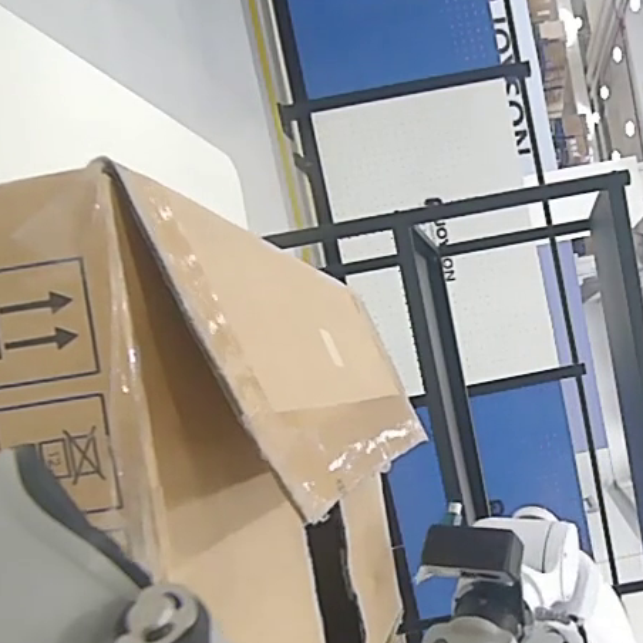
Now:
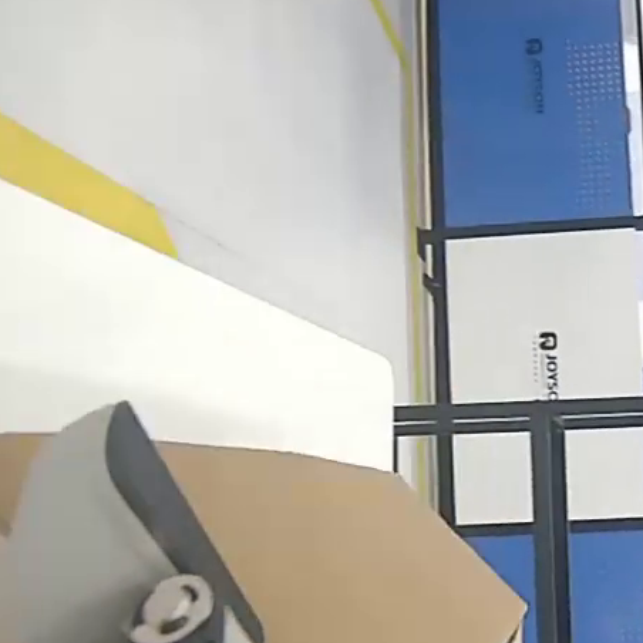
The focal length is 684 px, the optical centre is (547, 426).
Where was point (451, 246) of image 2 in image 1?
[318, 120]
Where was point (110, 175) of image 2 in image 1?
out of view
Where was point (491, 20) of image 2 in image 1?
out of view
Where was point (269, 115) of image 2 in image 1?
out of view
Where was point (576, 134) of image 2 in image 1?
out of view
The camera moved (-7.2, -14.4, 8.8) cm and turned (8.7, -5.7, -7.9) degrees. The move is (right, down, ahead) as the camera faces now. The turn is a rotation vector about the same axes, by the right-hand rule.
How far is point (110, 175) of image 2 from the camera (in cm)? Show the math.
Same point in image 1: out of view, so can't triangulate
Estimated depth ≈ 110.4 cm
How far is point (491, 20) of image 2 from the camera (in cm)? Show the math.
Same point in image 1: out of view, so can't triangulate
Estimated depth ≈ 312.7 cm
